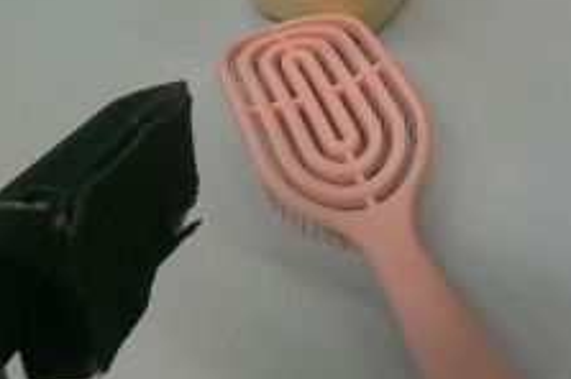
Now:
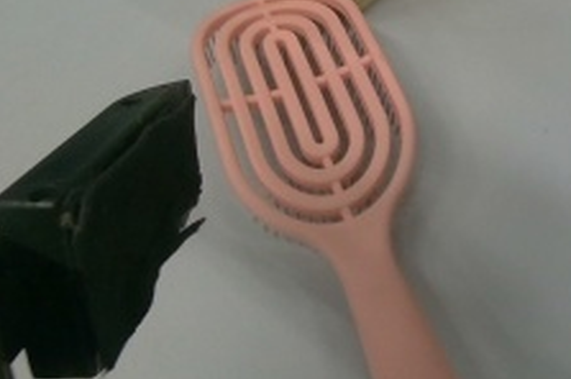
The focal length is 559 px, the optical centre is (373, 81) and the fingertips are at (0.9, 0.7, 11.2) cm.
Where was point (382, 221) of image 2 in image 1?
[405, 207]
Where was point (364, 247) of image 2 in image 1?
[390, 230]
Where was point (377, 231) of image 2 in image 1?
[401, 216]
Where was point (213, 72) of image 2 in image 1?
[239, 85]
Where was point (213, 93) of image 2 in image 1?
[240, 102]
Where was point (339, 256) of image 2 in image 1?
[366, 239]
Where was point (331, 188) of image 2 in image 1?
[354, 179]
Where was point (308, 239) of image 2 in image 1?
[335, 225]
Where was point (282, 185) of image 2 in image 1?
[309, 178]
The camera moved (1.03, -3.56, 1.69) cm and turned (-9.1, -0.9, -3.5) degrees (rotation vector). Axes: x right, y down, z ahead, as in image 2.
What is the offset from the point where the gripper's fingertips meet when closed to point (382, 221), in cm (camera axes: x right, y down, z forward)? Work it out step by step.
Match in image 1: (405, 207)
Lens distortion: small
Without the rotation = (405, 207) rotated by (9.1, 0.9, 3.5) degrees = (408, 118)
Parallax in y = 118 - 221 = -103 px
Pixels from centre = 118 - 81 = 37 px
Depth = (focal length * move down - pixels from centre * move ahead) / parallax = (559 * (-3.56) - 37 * 1.69) / (-103) = (-1990.04 - 62.53) / (-103) = -2052.57 / (-103) = 19.9 cm
Right of the camera = (x - centre x) * depth / focal length = (382 - 373) * 19.9 / 559 = 0.3 cm
Down from the camera = (y - centre y) * depth / focal length = (221 - 81) * 19.9 / 559 = 5.0 cm
From the fingertips = (right, down, depth) - fingertips = (0.3, 5.0, 19.9) - (0.9, 0.7, 11.2) = (-0.6, 4.3, 8.7) cm
Between the fingers? no
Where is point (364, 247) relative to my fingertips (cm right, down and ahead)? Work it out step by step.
Match in image 1: (390, 230)
Lens distortion: small
Without the rotation = (390, 230) rotated by (9.1, 0.9, 3.5) degrees = (392, 139)
Parallax in y = 139 - 247 = -108 px
Pixels from centre = 139 - 81 = 58 px
Depth = (focal length * move down - pixels from centre * move ahead) / parallax = (559 * (-3.56) - 58 * 1.69) / (-108) = (-1990.04 - 98.02) / (-108) = -2088.06 / (-108) = 19.3 cm
Right of the camera = (x - centre x) * depth / focal length = (364 - 373) * 19.3 / 559 = -0.3 cm
Down from the camera = (y - centre y) * depth / focal length = (247 - 81) * 19.3 / 559 = 5.7 cm
From the fingertips = (right, down, depth) - fingertips = (-0.3, 5.7, 19.3) - (0.9, 0.7, 11.2) = (-1.2, 5.0, 8.1) cm
Between the fingers? no
